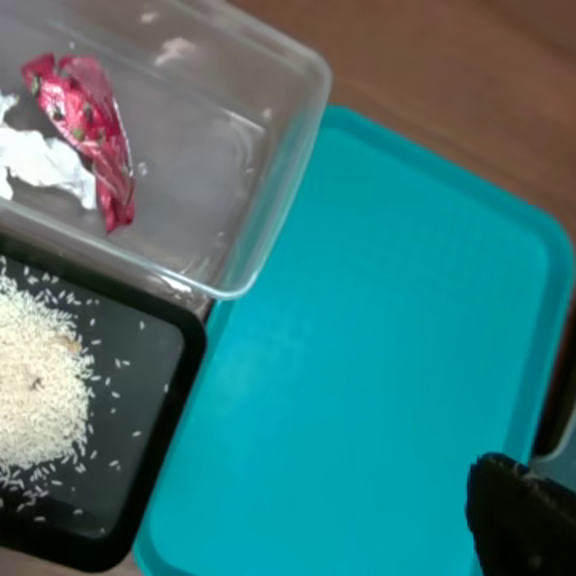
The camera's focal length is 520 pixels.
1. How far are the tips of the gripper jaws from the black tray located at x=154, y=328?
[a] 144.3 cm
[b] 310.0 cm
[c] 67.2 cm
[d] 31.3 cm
[d] 31.3 cm
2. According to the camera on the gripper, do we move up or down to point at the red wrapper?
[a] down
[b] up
[b] up
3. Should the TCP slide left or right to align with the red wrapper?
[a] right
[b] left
[b] left
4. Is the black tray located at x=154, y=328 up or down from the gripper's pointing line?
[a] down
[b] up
[a] down
